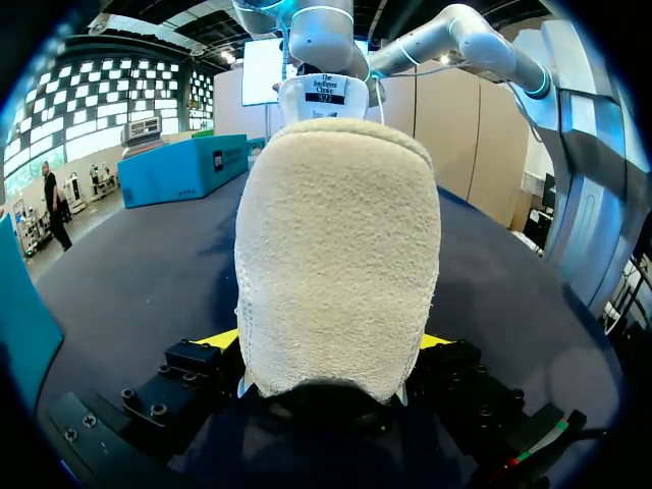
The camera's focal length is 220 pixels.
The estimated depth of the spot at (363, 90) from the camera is 13.6 cm.
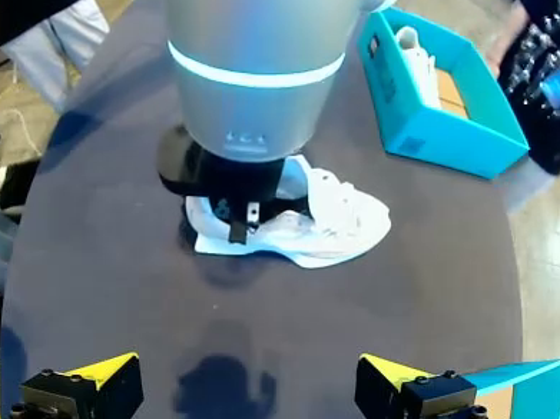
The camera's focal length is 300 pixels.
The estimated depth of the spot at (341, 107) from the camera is 57.4 cm.
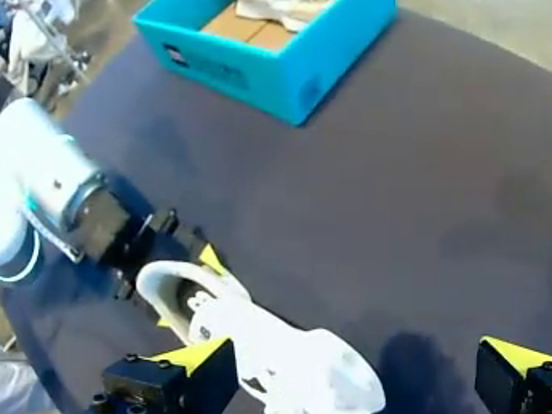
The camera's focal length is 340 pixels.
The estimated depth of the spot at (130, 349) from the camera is 43.7 cm.
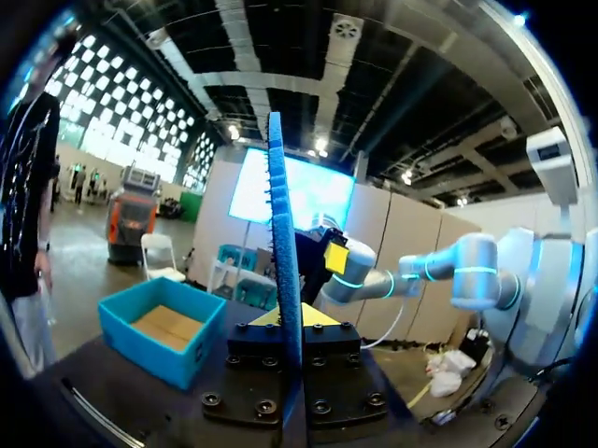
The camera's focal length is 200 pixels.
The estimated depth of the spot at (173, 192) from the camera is 629.3 cm.
